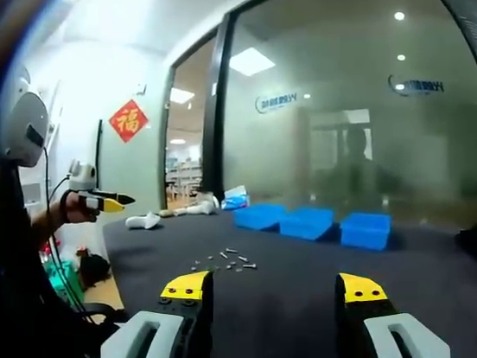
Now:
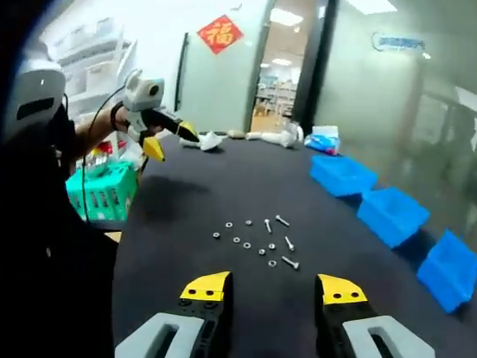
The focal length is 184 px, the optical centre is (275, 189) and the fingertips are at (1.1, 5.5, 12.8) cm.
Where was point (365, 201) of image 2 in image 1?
[283, 223]
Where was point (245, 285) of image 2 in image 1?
[221, 290]
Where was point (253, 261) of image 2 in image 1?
[225, 273]
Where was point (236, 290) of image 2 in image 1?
[215, 291]
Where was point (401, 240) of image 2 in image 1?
[320, 233]
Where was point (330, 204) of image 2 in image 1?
[258, 236]
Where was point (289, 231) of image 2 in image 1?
[239, 254]
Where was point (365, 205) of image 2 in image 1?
[283, 225]
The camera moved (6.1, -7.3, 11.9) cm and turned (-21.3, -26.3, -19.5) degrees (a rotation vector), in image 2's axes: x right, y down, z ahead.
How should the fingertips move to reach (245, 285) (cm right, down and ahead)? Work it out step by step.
Match in image 1: (221, 290)
Lens distortion: significant, but it mostly cancels in the depth
With the camera's turn undone = (221, 290) rotated by (21.3, 26.3, 19.5) degrees = (292, 204)
Disparity in y = 204 - 285 = -81 px
Pixels from centre = 204 - 189 = 15 px
Depth = (focal length · move down - pixels from centre · move ahead) / disparity = (184 · (-7.3) - 15 · 11.9) / (-81) = (-1343.2 - 178.5) / (-81) = -1521.7 / (-81) = 18.8 cm
Right of the camera ≈ -3.4 cm
Down from the camera ≈ 11.1 cm
Offset = (right, down, depth) - fingertips = (-3.4, 11.1, 18.8) - (1.1, 5.5, 12.8) = (-4.5, 5.6, 6.0) cm
Between the fingers? no
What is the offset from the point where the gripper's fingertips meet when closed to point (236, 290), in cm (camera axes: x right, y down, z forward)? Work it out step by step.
Match in image 1: (215, 291)
Lens distortion: significant, but it mostly cancels in the depth
With the camera's turn undone = (215, 291) rotated by (21.3, 26.3, 19.5) degrees = (288, 203)
Disparity in y = 203 - 290 = -87 px
Pixels from centre = 203 - 189 = 14 px
Depth = (focal length · move down - pixels from centre · move ahead) / disparity = (184 · (-7.3) - 14 · 11.9) / (-87) = (-1343.2 - 166.6) / (-87) = -1509.8 / (-87) = 17.4 cm
Right of the camera ≈ -4.2 cm
Down from the camera ≈ 10.9 cm
Offset = (right, down, depth) - fingertips = (-4.2, 10.9, 17.4) - (1.1, 5.5, 12.8) = (-5.3, 5.4, 4.6) cm
Between the fingers? no
